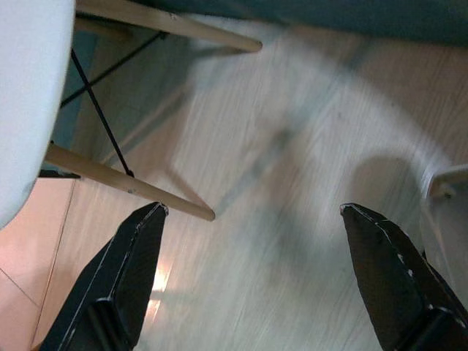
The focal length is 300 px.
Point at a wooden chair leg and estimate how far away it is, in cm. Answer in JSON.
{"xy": [126, 11], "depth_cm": 37.0}
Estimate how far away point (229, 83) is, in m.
0.586
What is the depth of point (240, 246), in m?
0.563
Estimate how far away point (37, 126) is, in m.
0.251
